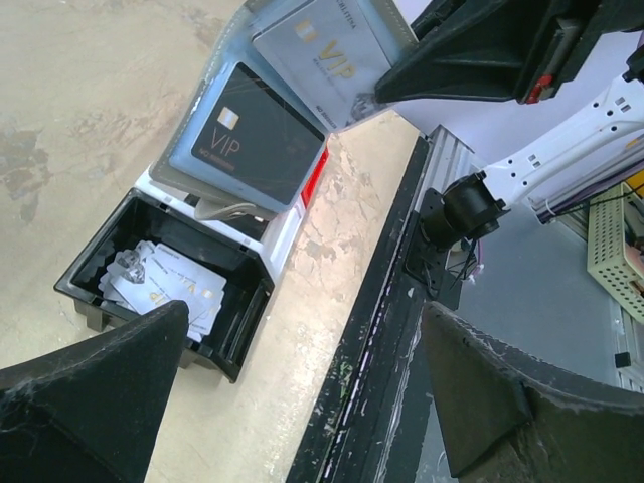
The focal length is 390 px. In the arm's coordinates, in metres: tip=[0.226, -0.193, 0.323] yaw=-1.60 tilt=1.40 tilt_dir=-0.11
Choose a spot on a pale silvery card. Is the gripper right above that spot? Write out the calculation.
Pale silvery card: pixel (325, 50)
Spot straight below the gripper: (185, 417)
Error right in the picture ≈ -0.001 m
Error up in the picture ≈ 0.136 m
Picture right, in the arm's axes = (cos(yaw), sin(yaw)) = (cos(-1.60), sin(-1.60)) = (-0.029, -1.000)
Picture up, in the arm's axes = (-sin(yaw), cos(yaw)) = (1.000, -0.029)
Move = error right · picture right + error up · picture up = -0.001 · (-0.029, -1.000) + 0.136 · (1.000, -0.029) = (0.136, -0.003) m
Goal = tip + move = (0.226, -0.193) + (0.136, -0.003) = (0.362, -0.196) m
Distance to move = √(0.136² + (-0.003)²) = 0.136 m
Lined up (within 0.02 m)? 0.136 ≥ 0.02, so no
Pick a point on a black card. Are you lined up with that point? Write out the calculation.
Black card: pixel (254, 138)
Spot straight below the gripper: (185, 417)
Error right in the picture ≈ -0.021 m, ignoring height (the point only appears right of the landing spot because of the viewpoint)
Error up in the picture ≈ 0.110 m
Picture right, in the arm's axes = (cos(yaw), sin(yaw)) = (cos(-1.60), sin(-1.60)) = (-0.029, -1.000)
Picture up, in the arm's axes = (-sin(yaw), cos(yaw)) = (1.000, -0.029)
Move = error right · picture right + error up · picture up = -0.021 · (-0.029, -1.000) + 0.110 · (1.000, -0.029) = (0.111, 0.018) m
Goal = tip + move = (0.226, -0.193) + (0.111, 0.018) = (0.337, -0.175) m
Distance to move = √(0.111² + 0.018²) = 0.112 m
Lined up (within 0.02 m)? 0.112 ≥ 0.02, so no
